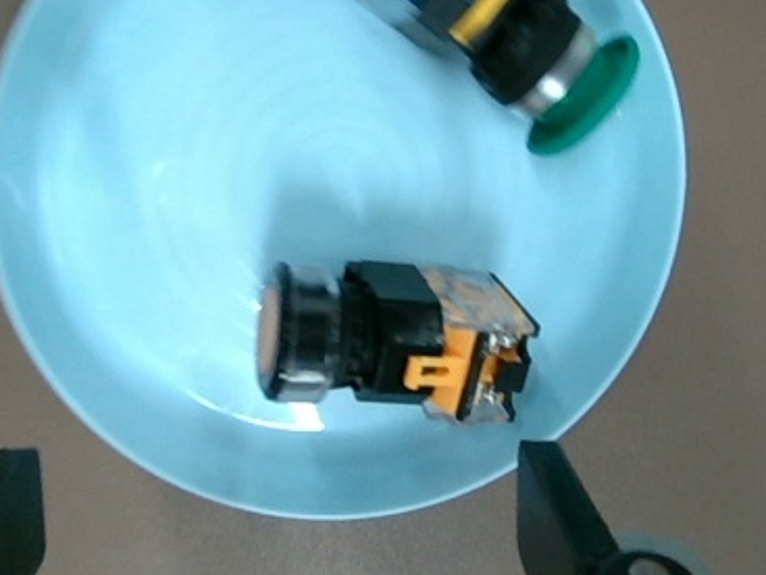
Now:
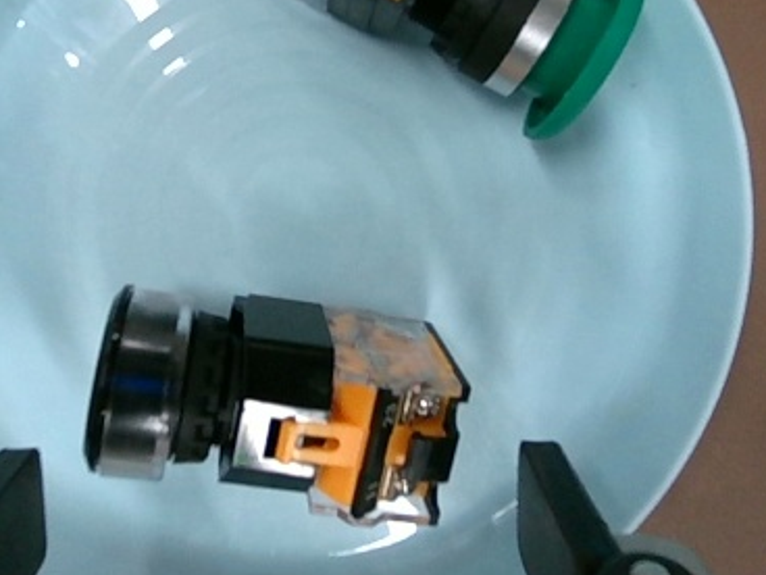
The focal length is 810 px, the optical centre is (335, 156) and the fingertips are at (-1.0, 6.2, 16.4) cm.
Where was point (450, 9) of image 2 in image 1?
[495, 52]
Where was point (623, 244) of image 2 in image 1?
[580, 236]
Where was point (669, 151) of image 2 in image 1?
[627, 174]
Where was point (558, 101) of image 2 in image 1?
[560, 131]
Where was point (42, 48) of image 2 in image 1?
[155, 15]
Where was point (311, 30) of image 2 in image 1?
[372, 34]
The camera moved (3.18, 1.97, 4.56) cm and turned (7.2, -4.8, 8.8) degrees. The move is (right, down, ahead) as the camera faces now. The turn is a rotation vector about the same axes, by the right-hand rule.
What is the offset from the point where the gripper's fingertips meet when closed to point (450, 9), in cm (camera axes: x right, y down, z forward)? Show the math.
Match in image 1: (495, 52)
Lens distortion: small
Corrected for the turn = (495, 52) rotated by (-7.2, 4.8, -8.8) degrees = (554, 124)
Shift in y = 124 - 9 = 115 px
Pixels from centre = 124 - 156 = -32 px
Depth = (focal length * move down - pixels from centre * move ahead) / shift = (810 * 1.97 - (-32) * 4.56) / 115 = (1595.7 - (-145.92)) / 115 = 1741.62 / 115 = 15.1 cm
Right of the camera = (x - centre x) * depth / focal length = (450 - 335) * 15.1 / 810 = 2.1 cm
Down from the camera = (y - centre y) * depth / focal length = (9 - 156) * 15.1 / 810 = -2.7 cm
Offset = (right, down, depth) - fingertips = (2.1, -2.7, 15.1) - (-1.0, 6.2, 16.4) = (3.1, -8.9, -1.3) cm
Would closing now pinch that exact spot? no
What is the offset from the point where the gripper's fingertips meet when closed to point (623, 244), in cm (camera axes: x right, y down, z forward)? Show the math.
Match in image 1: (580, 236)
Lens distortion: small
Corrected for the turn = (580, 236) rotated by (-7.2, 4.8, -8.8) degrees = (679, 298)
Shift in x = 679 - 623 = 56 px
Pixels from centre = 679 - 335 = 344 px
Depth = (focal length * move right - pixels from centre * move ahead) / shift = (810 * 3.18 - 344 * 4.56) / 56 = (2575.8 - 1568.64) / 56 = 1007.16 / 56 = 18.0 cm
Right of the camera = (x - centre x) * depth / focal length = (623 - 335) * 18.0 / 810 = 6.4 cm
Down from the camera = (y - centre y) * depth / focal length = (244 - 156) * 18.0 / 810 = 2.0 cm
Offset = (right, down, depth) - fingertips = (6.4, 2.0, 18.0) - (-1.0, 6.2, 16.4) = (7.4, -4.2, 1.6) cm
Would closing now pinch that exact spot? no
